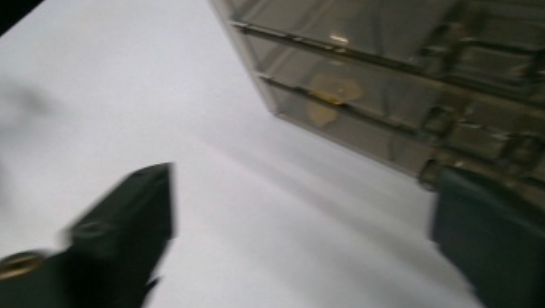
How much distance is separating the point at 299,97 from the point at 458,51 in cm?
9.5

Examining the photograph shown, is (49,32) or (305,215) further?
(49,32)

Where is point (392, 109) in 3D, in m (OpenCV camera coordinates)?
(0.047, -0.017, 0.136)

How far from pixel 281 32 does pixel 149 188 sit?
9.2 centimetres

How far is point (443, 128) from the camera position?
0.115m

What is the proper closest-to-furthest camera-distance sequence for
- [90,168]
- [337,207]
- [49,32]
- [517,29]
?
[517,29] < [337,207] < [90,168] < [49,32]

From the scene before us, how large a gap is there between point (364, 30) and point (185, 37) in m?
0.227

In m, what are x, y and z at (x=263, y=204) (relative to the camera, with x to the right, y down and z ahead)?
(-0.005, 0.027, 0.186)

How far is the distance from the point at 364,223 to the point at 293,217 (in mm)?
36

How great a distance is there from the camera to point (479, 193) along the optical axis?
0.245ft

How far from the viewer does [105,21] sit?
0.383 m

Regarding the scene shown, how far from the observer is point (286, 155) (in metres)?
0.197

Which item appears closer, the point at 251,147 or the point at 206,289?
the point at 206,289

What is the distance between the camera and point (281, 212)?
0.589ft

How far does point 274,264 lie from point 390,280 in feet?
0.176

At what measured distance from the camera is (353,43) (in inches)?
4.74

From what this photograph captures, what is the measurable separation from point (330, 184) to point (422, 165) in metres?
0.045

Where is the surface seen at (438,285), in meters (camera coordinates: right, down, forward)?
(0.067, 0.053, 0.138)

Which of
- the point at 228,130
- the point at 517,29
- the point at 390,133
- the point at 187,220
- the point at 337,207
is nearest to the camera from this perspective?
the point at 517,29

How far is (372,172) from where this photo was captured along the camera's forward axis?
17.4cm

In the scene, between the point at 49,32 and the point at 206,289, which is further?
the point at 49,32

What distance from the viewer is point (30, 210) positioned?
252 mm

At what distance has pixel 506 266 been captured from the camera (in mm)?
68
